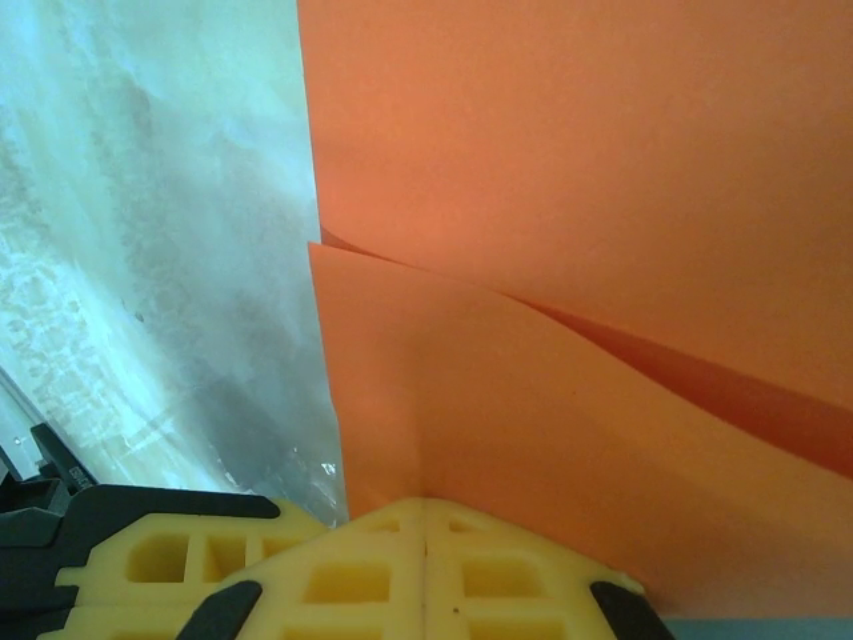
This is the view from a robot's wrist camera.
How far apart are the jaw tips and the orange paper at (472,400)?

3.1 cm

